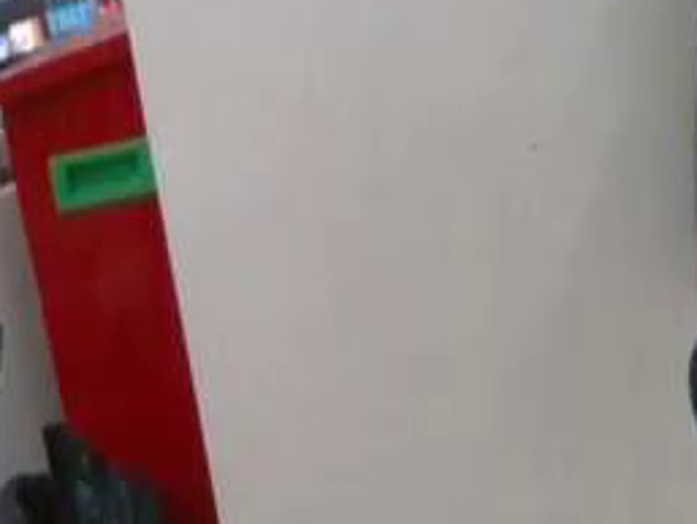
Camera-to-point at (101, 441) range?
83.5cm.
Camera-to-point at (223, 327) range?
67.5cm.
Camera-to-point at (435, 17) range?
62.1cm.
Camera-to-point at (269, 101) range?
63.5cm.
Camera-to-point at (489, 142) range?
64.1cm.
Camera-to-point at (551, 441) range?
69.5cm.
